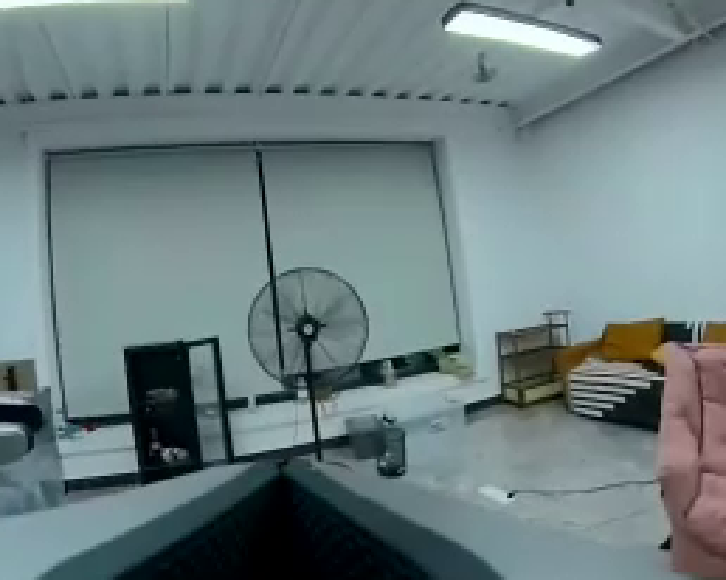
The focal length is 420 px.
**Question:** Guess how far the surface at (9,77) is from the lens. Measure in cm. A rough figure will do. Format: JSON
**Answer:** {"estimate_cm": 206}

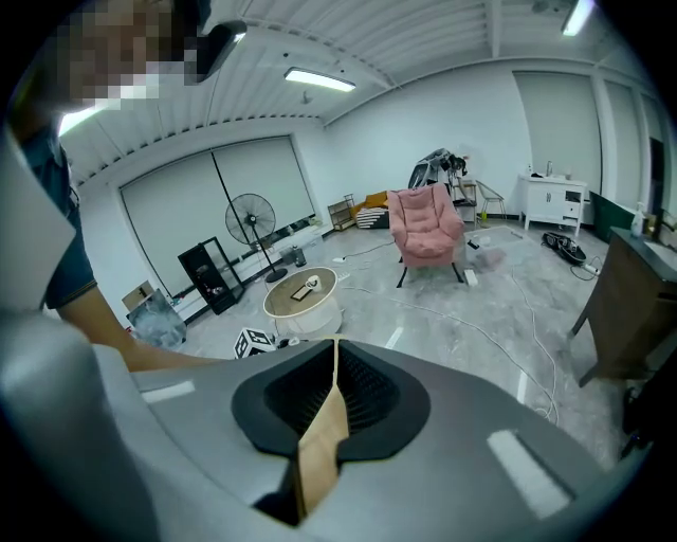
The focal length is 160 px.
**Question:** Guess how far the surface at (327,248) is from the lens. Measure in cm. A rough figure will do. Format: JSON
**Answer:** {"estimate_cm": 315}

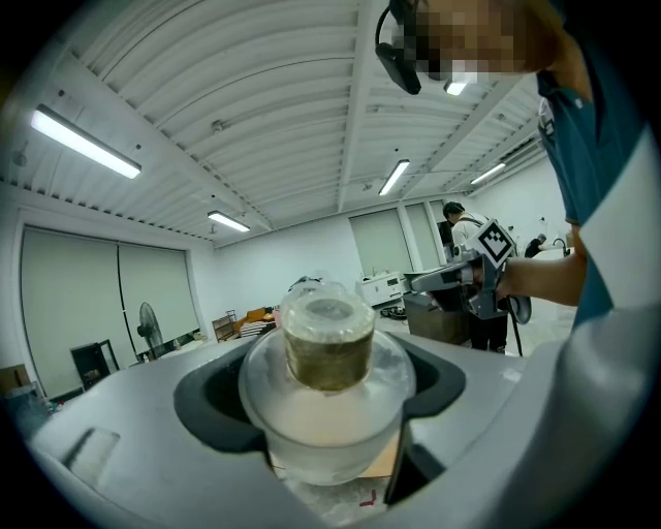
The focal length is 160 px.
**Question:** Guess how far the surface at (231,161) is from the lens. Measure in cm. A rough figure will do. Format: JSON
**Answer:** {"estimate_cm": 161}

